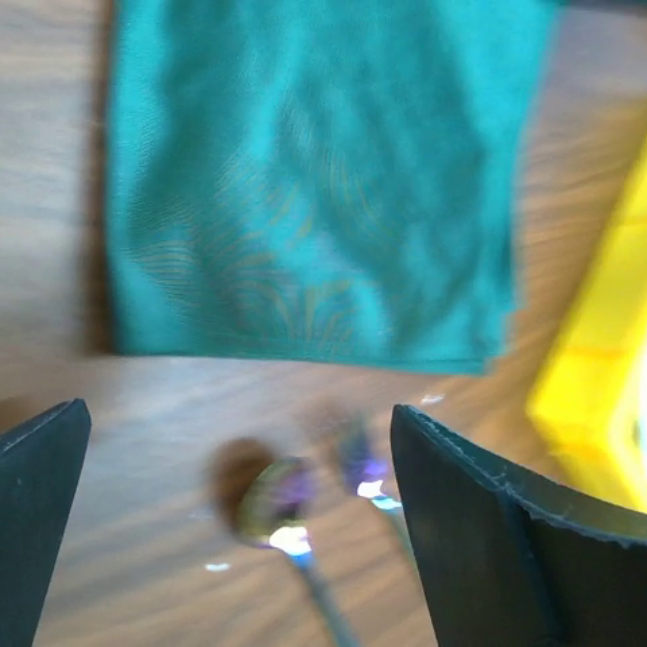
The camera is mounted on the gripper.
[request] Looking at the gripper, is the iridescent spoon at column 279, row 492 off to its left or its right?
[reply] Right, that's it.
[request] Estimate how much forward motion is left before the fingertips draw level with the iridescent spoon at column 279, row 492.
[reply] Roughly 0.018 metres.
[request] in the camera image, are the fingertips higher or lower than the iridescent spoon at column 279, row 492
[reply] In the camera image, the fingertips appear higher than the iridescent spoon at column 279, row 492.
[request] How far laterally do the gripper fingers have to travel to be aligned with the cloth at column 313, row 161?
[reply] 0.030 metres right, approximately.
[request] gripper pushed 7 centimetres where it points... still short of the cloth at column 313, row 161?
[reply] Yes
